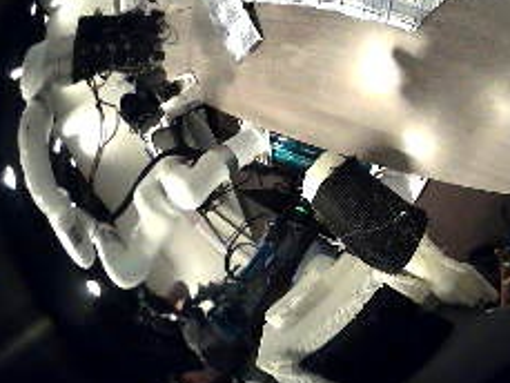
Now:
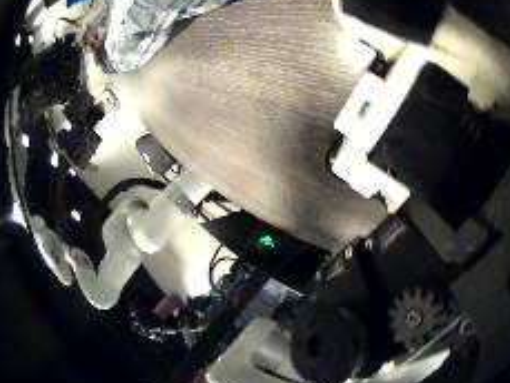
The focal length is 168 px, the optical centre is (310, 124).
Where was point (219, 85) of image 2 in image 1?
[353, 26]
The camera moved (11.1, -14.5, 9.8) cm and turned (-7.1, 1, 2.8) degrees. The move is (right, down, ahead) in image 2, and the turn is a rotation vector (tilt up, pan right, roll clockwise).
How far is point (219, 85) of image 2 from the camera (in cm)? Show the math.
In image 1: (353, 26)
Lens distortion: too large to triangulate
Estimated depth ≈ 10.2 cm
